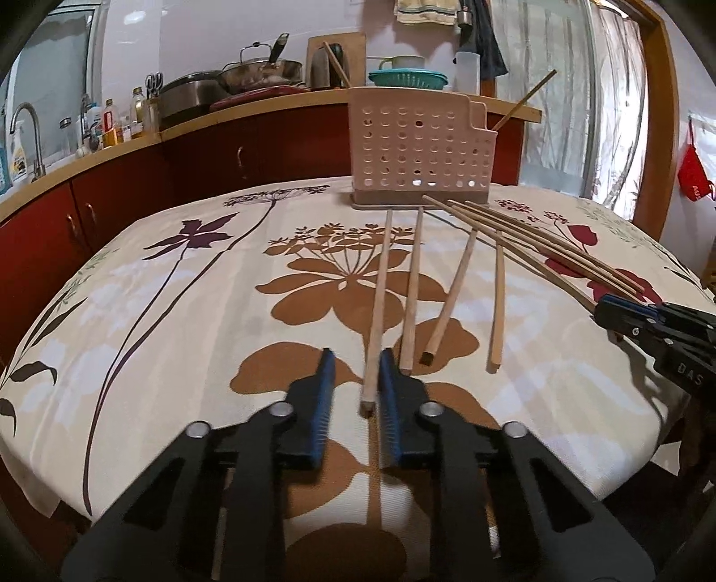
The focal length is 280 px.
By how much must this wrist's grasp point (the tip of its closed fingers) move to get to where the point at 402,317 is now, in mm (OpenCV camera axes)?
(26, -19, 26)

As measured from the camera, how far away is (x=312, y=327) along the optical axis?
0.151 metres

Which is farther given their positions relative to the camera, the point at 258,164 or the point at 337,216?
the point at 258,164

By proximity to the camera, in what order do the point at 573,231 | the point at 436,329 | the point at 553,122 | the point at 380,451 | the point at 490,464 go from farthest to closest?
the point at 553,122
the point at 573,231
the point at 436,329
the point at 380,451
the point at 490,464

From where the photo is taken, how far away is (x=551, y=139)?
104.3cm

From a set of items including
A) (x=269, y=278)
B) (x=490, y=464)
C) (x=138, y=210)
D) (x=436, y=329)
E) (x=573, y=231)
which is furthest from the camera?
(x=138, y=210)

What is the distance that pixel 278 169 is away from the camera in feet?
2.229

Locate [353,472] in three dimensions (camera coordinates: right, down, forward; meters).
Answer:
(-0.001, 0.068, 0.086)

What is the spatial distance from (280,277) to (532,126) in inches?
60.62

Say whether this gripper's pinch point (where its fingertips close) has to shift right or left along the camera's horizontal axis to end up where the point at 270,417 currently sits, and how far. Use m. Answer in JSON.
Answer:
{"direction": "left", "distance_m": 0.027}

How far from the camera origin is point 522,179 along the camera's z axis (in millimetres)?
1212

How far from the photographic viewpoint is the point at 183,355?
0.132m

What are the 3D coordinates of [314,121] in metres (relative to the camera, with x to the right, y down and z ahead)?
(-0.107, -0.418, 0.592)

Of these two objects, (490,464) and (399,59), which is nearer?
(490,464)

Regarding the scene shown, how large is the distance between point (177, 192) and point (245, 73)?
463 millimetres

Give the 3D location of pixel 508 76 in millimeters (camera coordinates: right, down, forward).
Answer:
(763, -1077, 926)

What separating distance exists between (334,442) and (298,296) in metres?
0.101

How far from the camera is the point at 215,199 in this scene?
0.418 m

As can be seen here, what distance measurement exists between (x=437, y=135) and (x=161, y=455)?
336 mm

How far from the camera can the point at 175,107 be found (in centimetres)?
68.8

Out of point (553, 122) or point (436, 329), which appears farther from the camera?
point (553, 122)

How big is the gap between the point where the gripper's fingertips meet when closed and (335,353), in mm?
12

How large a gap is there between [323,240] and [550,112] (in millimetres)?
1554

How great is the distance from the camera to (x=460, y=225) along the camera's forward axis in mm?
271

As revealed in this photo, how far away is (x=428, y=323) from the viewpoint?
152mm

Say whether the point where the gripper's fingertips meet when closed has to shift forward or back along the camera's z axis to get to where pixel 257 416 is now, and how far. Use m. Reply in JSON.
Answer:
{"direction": "back", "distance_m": 0.055}

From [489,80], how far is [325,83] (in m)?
0.677
